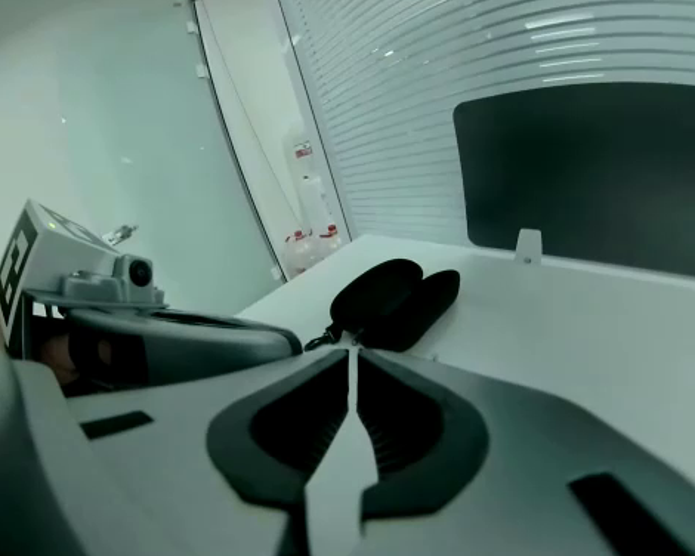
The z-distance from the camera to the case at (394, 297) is 0.311 m.
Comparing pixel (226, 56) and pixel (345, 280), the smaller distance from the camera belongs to pixel (345, 280).
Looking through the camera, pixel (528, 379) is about 0.169 m away.
